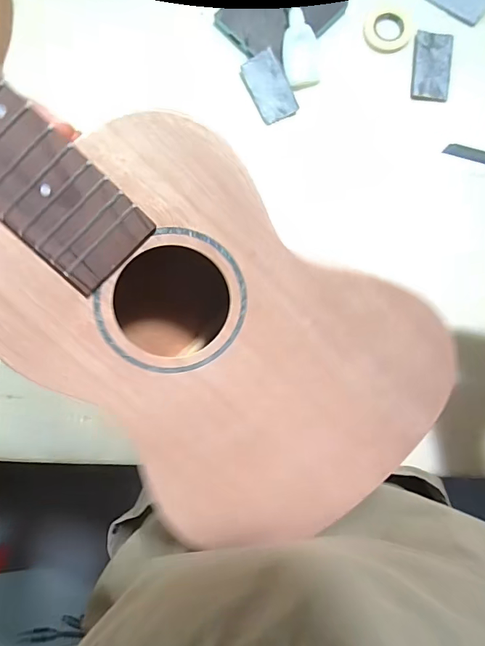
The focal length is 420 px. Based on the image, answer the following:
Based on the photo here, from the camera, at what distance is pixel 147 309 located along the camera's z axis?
0.288m

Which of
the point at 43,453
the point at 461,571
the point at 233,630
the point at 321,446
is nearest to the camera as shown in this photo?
the point at 233,630

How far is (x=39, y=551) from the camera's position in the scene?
122.1 centimetres

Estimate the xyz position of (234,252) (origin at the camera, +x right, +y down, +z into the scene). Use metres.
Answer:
(-0.004, -0.036, 0.215)

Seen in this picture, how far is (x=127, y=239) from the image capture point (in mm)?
197

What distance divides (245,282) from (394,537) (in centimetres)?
16.9

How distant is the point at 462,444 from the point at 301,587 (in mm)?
337

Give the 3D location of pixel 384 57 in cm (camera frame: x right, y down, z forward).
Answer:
(16.2, -30.3, 48.4)

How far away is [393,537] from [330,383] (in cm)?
9.4

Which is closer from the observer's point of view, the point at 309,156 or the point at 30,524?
the point at 309,156

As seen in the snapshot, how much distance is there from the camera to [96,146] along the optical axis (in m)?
0.185

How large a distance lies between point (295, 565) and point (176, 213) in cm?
17.7

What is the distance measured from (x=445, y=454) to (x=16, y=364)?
422 millimetres

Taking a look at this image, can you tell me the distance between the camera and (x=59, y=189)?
0.604ft

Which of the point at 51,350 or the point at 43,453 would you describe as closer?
the point at 51,350

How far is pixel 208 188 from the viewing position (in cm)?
20.2

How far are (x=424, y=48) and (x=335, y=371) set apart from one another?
43.2cm

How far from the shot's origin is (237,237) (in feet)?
0.698

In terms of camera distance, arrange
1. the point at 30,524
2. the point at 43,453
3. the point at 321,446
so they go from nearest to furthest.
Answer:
the point at 321,446, the point at 43,453, the point at 30,524

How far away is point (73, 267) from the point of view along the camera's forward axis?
0.196 metres

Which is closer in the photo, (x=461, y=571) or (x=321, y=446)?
(x=461, y=571)

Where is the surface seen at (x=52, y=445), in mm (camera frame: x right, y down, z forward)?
(-206, 133, 461)

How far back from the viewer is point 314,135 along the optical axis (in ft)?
1.608
